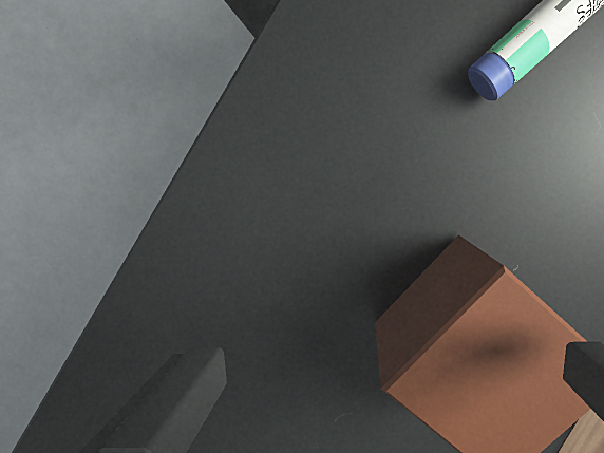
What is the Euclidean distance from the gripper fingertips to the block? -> Around 1.3 inches.
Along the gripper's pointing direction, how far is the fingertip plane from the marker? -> Around 2.2 inches.
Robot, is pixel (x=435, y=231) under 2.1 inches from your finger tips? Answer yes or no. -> No.
